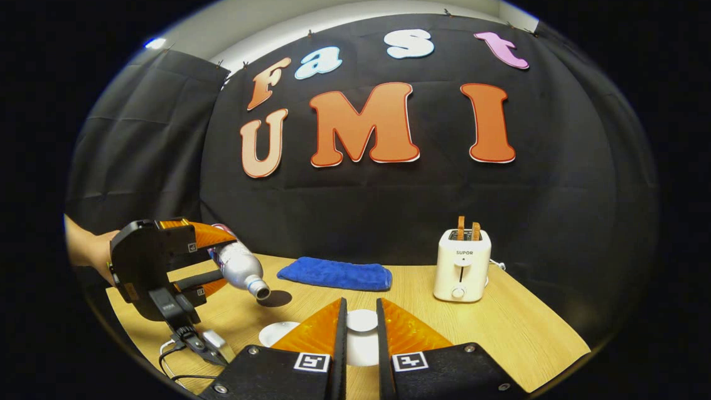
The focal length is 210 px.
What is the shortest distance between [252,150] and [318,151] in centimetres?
37.7

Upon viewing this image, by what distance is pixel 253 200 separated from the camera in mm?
807

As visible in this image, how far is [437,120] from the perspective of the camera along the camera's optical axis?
1.710 ft

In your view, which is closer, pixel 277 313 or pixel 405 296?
pixel 277 313

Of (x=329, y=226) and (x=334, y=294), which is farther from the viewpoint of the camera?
(x=329, y=226)

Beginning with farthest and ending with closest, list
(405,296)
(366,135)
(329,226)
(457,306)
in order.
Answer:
(329,226) → (366,135) → (405,296) → (457,306)

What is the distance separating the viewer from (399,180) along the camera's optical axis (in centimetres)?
59.3

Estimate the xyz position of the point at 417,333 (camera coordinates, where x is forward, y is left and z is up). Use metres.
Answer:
(0.087, -0.036, -0.086)

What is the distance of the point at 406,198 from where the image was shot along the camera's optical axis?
59.2cm

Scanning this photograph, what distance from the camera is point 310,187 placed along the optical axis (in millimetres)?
704

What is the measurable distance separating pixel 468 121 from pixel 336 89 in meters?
0.492

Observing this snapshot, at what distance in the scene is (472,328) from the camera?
0.250 meters

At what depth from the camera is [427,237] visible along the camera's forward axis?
0.586 meters

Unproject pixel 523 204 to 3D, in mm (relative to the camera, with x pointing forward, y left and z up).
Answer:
(439, -493, -4)

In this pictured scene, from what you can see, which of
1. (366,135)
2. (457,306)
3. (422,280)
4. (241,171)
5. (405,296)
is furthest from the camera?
(241,171)

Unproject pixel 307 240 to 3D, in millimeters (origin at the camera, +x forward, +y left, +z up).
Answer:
(728, 181, -173)

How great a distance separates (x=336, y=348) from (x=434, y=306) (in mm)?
384

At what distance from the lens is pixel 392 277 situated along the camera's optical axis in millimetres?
555

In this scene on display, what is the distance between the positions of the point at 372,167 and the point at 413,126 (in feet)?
0.648

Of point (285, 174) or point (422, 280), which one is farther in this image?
point (285, 174)

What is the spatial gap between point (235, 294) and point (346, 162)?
1.904 ft

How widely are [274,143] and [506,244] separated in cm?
95.7

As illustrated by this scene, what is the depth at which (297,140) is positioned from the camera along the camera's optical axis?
0.719 metres
